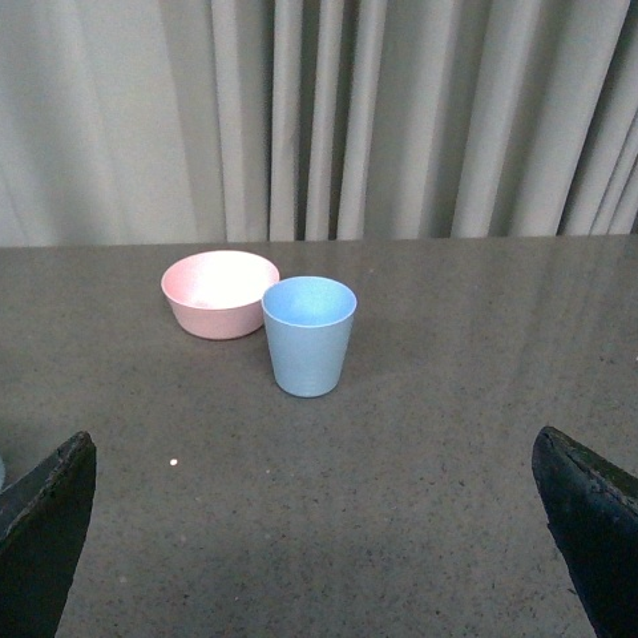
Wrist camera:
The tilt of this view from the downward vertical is 57°.
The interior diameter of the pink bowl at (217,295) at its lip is 11.4 centimeters.
